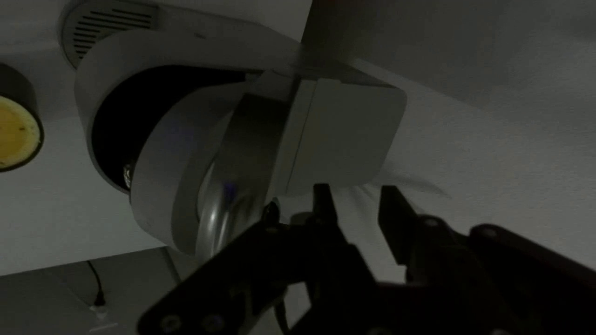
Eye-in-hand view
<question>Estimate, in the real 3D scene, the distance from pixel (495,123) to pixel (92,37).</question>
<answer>about 22.9 inches</answer>
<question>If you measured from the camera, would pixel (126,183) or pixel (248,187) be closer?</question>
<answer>pixel (248,187)</answer>
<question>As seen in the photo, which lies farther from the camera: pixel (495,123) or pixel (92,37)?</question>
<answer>pixel (495,123)</answer>
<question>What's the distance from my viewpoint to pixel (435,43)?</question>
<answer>about 24.8 inches</answer>
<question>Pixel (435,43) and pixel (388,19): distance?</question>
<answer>about 5.3 inches</answer>
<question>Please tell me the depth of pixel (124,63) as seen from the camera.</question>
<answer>about 8.5 inches</answer>
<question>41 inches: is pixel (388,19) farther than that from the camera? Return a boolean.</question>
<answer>false</answer>
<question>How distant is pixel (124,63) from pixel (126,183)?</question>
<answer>about 3.0 inches</answer>
